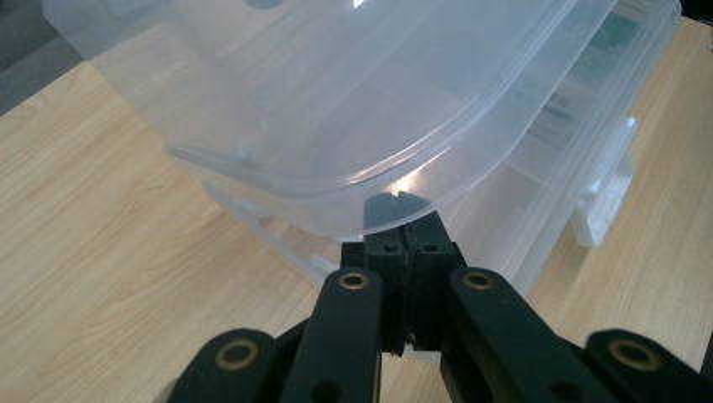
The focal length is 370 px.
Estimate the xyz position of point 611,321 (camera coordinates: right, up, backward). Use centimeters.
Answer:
(18.2, -8.6, -25.9)

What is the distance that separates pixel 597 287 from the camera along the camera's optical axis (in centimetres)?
26.9

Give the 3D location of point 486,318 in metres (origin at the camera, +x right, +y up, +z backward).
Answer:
(0.022, -0.020, -0.062)

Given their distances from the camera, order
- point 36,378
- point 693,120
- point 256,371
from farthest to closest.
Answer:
point 693,120 → point 36,378 → point 256,371

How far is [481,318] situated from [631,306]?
274 mm

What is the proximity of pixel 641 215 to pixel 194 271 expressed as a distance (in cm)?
35.9

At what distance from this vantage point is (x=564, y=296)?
26.7cm

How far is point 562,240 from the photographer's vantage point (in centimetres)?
28.7

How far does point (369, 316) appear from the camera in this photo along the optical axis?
6.3 centimetres

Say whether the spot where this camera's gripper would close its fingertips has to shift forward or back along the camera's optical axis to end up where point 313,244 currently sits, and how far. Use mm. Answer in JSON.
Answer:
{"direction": "forward", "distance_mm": 175}

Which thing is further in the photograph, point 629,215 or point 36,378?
point 629,215

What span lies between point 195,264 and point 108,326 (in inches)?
2.87

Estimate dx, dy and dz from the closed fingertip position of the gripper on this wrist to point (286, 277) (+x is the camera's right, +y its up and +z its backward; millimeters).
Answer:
(-63, -51, -165)

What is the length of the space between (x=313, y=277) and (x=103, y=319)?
0.516ft

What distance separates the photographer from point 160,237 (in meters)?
0.294

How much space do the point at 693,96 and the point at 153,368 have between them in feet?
1.698

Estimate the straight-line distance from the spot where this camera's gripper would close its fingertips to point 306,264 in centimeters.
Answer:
17.8

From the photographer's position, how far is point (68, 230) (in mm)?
298

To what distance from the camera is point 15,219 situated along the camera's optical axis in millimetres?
303

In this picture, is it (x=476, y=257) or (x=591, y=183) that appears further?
(x=476, y=257)

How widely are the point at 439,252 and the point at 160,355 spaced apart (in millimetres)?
255

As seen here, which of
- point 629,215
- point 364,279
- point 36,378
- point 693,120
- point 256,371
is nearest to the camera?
point 256,371

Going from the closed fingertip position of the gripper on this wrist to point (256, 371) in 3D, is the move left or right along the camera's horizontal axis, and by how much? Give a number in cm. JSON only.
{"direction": "left", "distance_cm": 2.4}

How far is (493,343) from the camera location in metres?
0.056

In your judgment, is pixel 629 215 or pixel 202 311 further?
pixel 629 215

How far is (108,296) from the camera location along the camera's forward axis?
0.900 ft

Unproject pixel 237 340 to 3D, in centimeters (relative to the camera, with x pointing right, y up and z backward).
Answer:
(-2.0, -2.3, -6.1)
